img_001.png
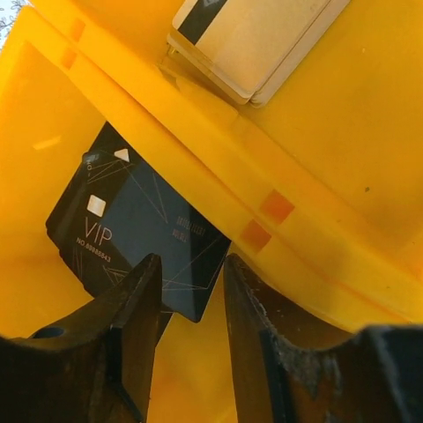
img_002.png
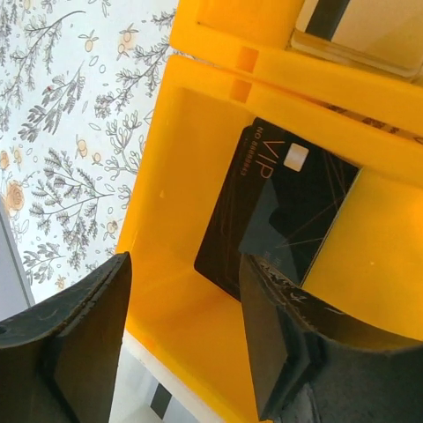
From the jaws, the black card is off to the right as seen in the photo.
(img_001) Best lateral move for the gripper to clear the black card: right.
